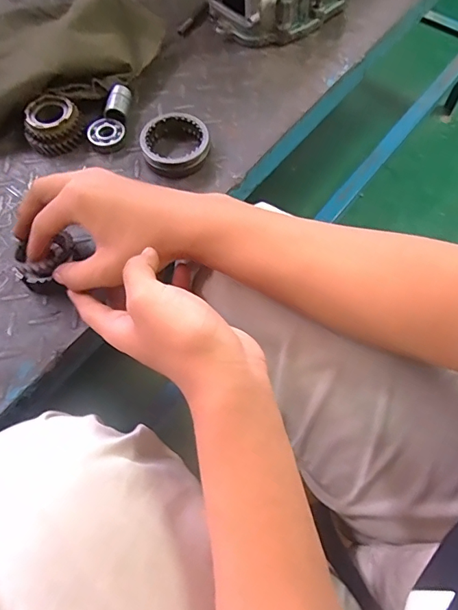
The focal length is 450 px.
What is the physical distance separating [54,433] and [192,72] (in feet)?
1.45

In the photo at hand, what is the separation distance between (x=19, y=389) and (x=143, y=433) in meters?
0.11

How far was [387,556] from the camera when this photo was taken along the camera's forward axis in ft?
1.28

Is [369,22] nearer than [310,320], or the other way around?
[310,320]

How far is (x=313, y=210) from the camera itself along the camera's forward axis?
53.02 inches

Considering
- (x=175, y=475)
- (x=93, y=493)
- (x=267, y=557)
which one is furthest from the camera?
(x=175, y=475)

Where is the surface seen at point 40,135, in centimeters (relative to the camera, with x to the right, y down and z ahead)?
(-19.7, -17.8, 47.6)

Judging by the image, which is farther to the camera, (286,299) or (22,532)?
(286,299)

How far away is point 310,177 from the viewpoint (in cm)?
130.7

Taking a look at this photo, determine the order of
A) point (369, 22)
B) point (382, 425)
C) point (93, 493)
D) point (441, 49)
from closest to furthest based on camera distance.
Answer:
point (93, 493) < point (382, 425) < point (369, 22) < point (441, 49)

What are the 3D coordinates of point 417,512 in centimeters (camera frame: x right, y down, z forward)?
(16.2, 17.8, 39.0)

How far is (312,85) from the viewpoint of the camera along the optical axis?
53.0cm

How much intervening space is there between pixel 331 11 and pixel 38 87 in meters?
0.37

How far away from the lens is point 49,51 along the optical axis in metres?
0.47

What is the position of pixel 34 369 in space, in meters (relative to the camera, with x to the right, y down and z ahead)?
(-0.161, 0.053, 0.376)

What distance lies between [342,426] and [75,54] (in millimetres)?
457

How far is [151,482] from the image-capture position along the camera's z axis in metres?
0.31

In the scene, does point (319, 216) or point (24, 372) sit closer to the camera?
point (24, 372)

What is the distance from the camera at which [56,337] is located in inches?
15.35

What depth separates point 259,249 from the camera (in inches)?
13.02

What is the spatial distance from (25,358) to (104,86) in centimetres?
31.5

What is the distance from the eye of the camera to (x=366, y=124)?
149.7 centimetres

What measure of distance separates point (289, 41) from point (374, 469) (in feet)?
1.65
